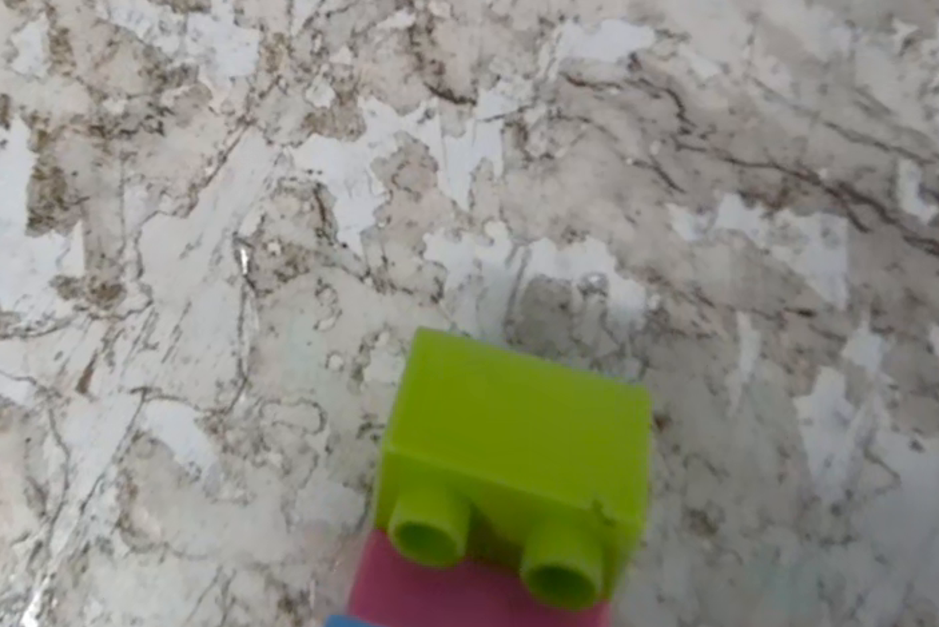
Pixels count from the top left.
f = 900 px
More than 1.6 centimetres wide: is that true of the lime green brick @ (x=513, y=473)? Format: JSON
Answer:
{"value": true}
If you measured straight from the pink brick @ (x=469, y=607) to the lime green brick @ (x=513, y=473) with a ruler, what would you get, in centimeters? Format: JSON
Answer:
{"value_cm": 1.7}
